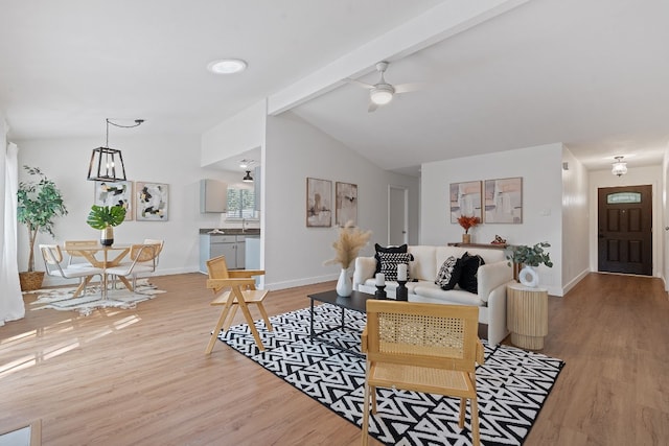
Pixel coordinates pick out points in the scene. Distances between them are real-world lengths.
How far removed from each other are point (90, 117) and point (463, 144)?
574cm

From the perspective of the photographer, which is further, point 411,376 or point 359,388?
point 359,388

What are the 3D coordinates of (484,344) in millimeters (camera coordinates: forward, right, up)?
(2969, 1358, -1098)

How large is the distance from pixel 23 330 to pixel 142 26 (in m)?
3.16

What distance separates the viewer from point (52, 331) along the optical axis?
3.27 m

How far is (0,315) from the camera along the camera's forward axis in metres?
3.40

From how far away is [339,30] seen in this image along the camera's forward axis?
315 centimetres

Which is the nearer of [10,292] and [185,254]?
[10,292]

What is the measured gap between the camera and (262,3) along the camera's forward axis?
2518 mm

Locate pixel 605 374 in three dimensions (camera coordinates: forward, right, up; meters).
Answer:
(2.42, 2.00, -1.12)

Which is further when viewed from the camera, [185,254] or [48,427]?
[185,254]

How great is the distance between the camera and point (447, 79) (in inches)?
157

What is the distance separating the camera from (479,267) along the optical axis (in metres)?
3.11

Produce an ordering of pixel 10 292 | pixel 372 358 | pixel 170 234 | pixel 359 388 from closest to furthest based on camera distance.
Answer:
pixel 372 358
pixel 359 388
pixel 10 292
pixel 170 234

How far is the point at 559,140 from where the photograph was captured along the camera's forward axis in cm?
502

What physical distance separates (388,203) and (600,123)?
405 centimetres

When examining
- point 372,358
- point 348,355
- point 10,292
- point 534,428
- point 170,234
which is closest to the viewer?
point 372,358

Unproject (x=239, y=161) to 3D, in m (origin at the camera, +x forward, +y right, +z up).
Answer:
(6.49, -1.87, 1.22)

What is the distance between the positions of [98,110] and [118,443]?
13.8 ft

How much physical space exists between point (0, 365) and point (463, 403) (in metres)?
3.36

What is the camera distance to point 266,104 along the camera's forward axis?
5.16m

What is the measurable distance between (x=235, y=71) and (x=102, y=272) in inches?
128

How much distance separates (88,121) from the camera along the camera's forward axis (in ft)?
15.6
